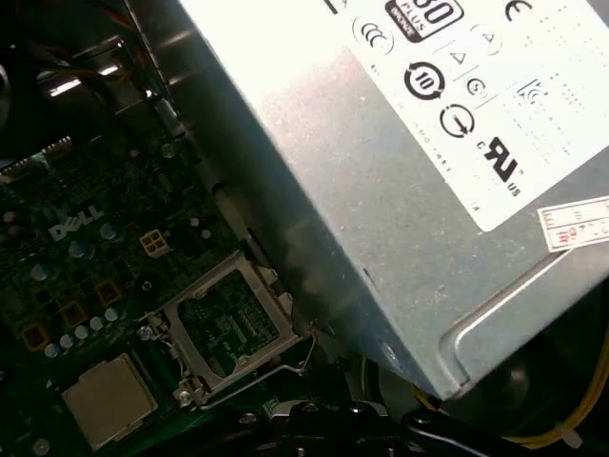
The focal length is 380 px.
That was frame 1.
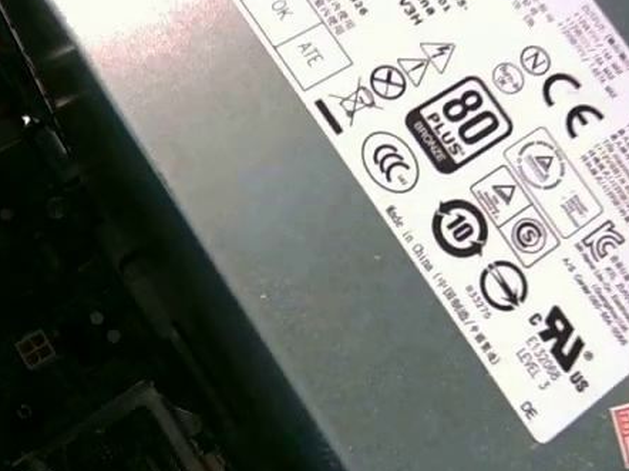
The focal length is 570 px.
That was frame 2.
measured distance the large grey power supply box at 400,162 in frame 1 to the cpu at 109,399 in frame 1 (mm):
174
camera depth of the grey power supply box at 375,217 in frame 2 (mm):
66
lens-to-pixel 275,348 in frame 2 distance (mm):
59
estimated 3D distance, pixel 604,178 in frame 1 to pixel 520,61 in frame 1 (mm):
24
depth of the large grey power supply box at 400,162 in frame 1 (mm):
57
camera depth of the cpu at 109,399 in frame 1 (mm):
169
